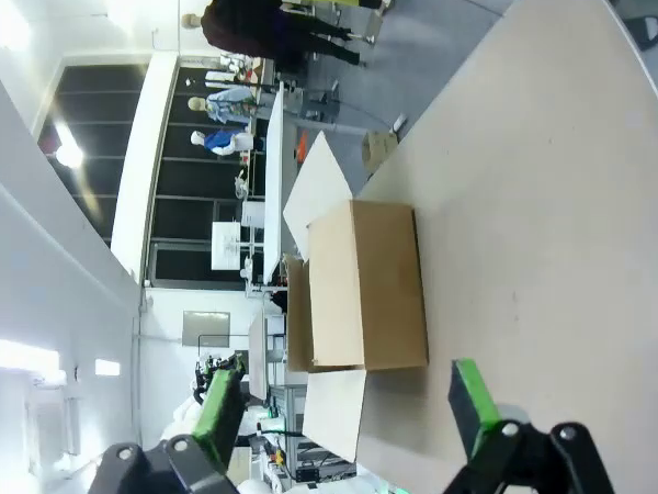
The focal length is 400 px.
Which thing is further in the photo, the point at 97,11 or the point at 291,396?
the point at 97,11

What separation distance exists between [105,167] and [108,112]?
2.826 feet

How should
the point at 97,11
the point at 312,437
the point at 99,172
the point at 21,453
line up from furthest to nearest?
the point at 99,172 → the point at 97,11 → the point at 21,453 → the point at 312,437

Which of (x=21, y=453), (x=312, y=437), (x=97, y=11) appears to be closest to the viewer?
(x=312, y=437)

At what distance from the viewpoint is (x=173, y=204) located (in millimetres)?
5455

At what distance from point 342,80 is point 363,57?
0.59 metres

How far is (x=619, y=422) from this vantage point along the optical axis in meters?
0.23

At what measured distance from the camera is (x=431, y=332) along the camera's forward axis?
0.54 metres

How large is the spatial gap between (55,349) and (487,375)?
3468 mm

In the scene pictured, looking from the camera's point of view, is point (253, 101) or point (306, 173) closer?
point (306, 173)

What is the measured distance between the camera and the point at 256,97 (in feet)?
14.76

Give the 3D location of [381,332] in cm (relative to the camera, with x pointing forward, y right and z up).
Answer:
(52.8, 7.1, -11.6)

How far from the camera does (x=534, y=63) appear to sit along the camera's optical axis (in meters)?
0.35

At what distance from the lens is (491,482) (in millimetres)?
76

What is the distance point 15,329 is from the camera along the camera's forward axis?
213.7 cm

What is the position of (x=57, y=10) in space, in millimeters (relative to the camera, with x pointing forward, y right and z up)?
(3522, -3430, 3054)

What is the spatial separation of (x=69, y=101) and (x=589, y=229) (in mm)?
6471

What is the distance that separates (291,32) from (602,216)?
3.01 meters

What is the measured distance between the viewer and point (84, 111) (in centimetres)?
485.2

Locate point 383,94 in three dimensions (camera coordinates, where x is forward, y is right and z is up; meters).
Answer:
(2.928, 0.423, 1.190)

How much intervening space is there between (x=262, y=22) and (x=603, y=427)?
3.02 m

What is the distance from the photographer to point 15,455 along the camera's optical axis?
1838 millimetres

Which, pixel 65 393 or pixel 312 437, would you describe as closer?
pixel 312 437
